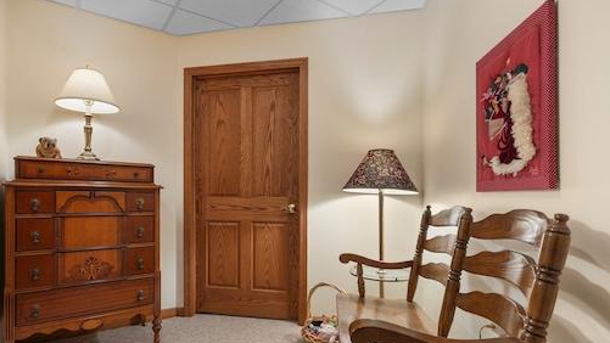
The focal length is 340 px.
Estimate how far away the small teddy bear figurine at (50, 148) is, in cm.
211.1
